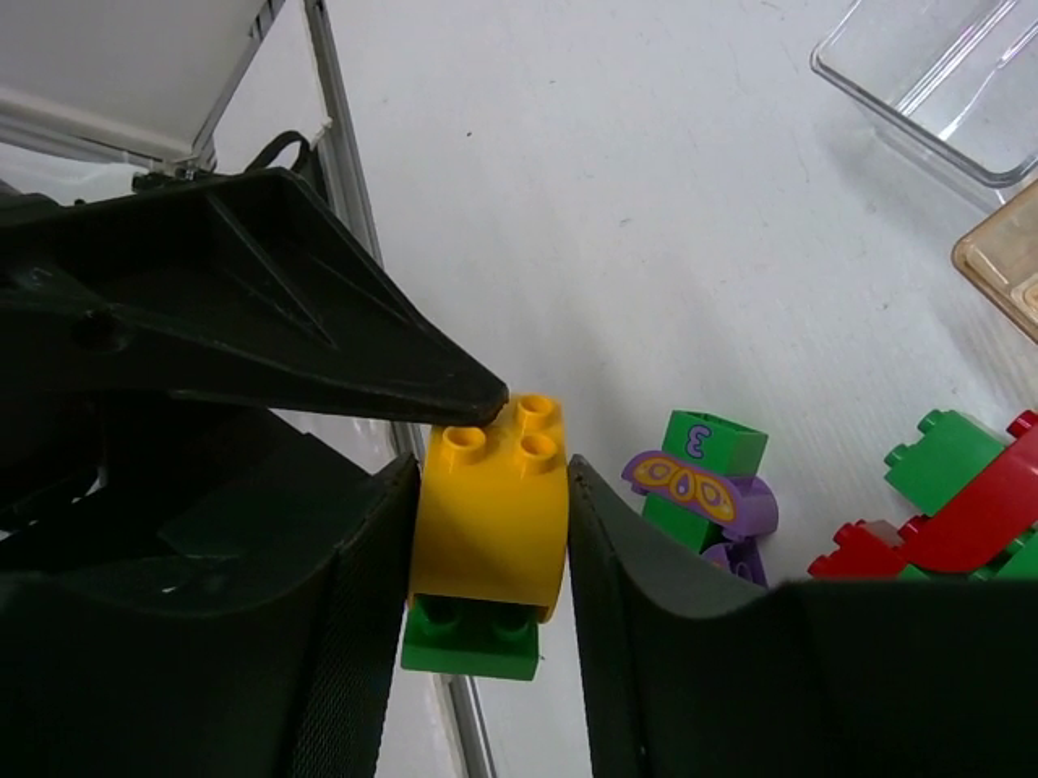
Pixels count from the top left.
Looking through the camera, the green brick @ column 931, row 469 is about 0.21 m away.
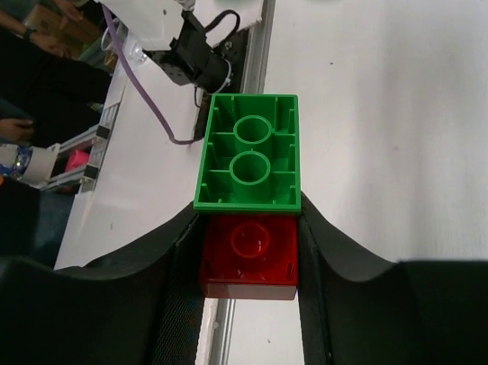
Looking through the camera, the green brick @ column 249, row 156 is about 0.11 m away.
